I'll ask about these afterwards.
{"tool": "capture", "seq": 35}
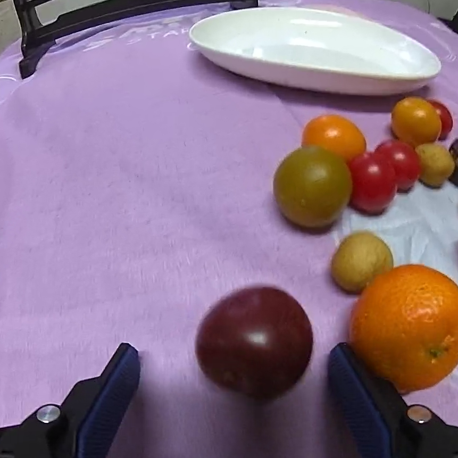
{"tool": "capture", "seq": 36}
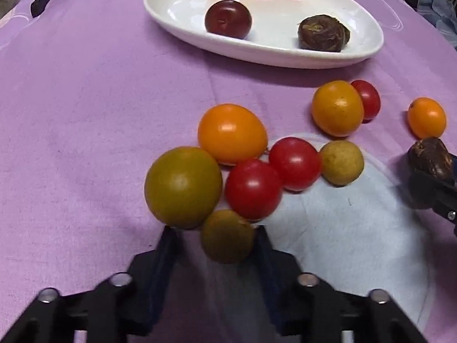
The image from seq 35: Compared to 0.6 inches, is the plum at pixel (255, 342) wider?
Yes.

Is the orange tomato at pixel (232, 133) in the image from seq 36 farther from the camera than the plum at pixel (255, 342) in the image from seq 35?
Yes.

